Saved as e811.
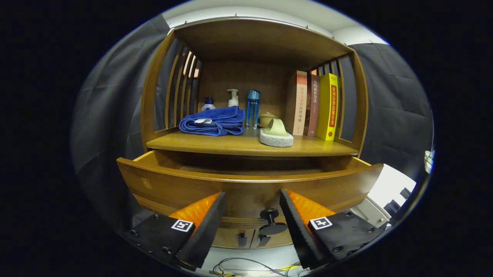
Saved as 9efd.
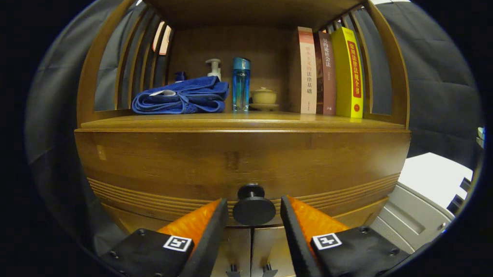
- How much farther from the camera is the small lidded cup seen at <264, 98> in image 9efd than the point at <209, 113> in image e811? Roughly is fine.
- 72 mm.
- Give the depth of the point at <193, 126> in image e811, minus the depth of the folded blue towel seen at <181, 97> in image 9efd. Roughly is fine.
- 97 mm.
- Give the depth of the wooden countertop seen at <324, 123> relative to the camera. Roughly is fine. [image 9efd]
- 176 mm.
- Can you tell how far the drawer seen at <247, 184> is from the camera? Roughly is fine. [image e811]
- 152 mm.
